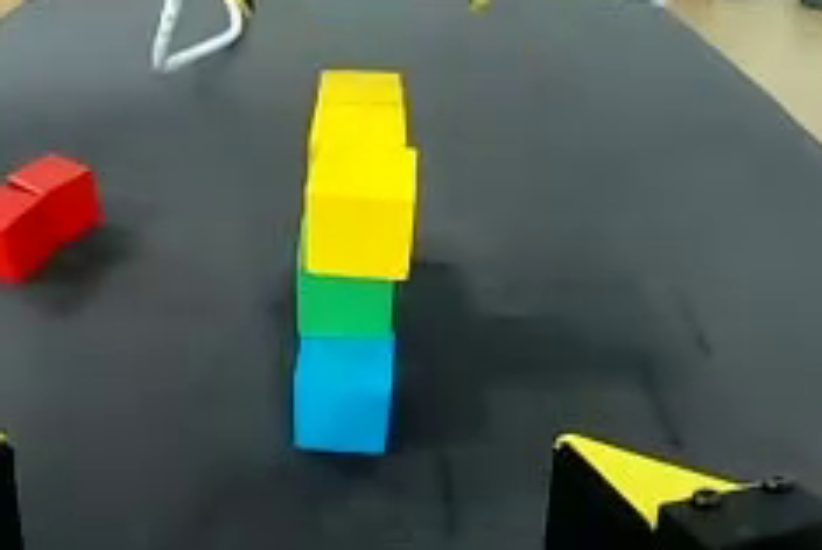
Prompt: To help someone find the yellow cube at <362, 197>, should I tell them to look left of the red cube at <12, 222> in the image?
Response: No

Prompt: If you cut the photo vertically between the red cube at <12, 222> and the yellow cube at <362, 197>, would the yellow cube at <362, 197> be on the left-hand piece?
Response: No

Prompt: If I tell someone to run a cable straight from the camera to one object, which needs more cable, the yellow cube at <362, 197> or the red cube at <12, 222>?
Response: The red cube

